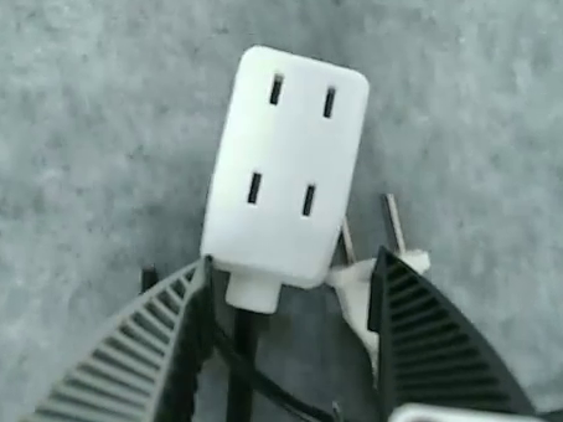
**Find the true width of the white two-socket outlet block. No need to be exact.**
approx. 30mm

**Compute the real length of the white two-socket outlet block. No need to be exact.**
approx. 59mm

